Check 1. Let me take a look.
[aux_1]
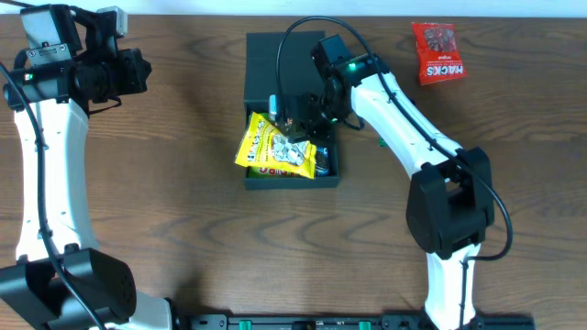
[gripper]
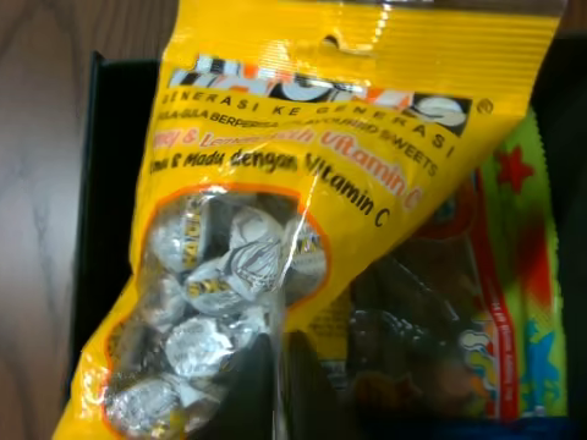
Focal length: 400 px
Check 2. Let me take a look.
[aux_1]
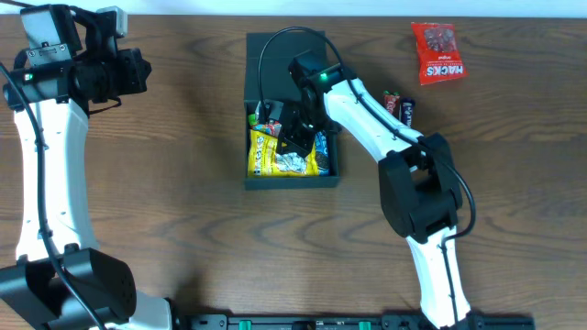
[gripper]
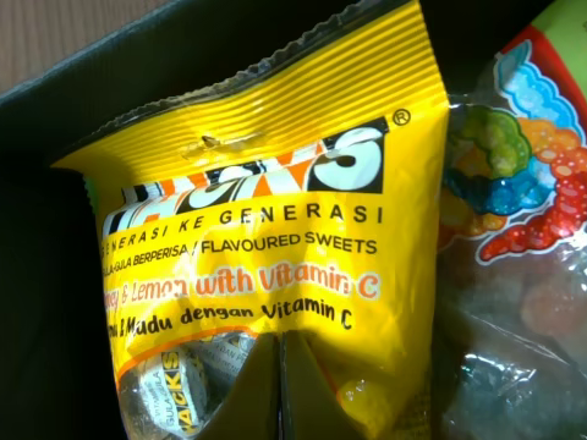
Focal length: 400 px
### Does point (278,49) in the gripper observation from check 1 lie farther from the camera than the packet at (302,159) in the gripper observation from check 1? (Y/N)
Y

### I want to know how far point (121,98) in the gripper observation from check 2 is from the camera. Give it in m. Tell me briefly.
Depth: 0.093 m.

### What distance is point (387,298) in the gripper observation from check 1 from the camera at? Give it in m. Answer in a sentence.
I'd say 0.171 m.

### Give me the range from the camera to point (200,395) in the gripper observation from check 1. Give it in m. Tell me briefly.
Looks like 0.089 m.

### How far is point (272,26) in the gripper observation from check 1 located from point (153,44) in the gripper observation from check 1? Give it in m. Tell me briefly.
About 0.143 m apart.

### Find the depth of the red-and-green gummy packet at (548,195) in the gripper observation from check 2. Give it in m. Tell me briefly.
Approximately 0.090 m.

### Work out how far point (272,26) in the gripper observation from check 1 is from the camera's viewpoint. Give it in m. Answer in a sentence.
It's about 0.116 m away.

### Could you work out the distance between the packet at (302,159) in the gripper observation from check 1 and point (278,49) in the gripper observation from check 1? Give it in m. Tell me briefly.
0.042 m or so.

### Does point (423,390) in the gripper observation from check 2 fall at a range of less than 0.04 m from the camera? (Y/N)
N

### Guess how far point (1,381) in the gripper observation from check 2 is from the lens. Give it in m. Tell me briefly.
Somewhere near 0.099 m.

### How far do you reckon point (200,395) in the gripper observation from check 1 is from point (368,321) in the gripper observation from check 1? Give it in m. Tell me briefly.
0.099 m

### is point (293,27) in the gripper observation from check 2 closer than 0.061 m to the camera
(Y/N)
N

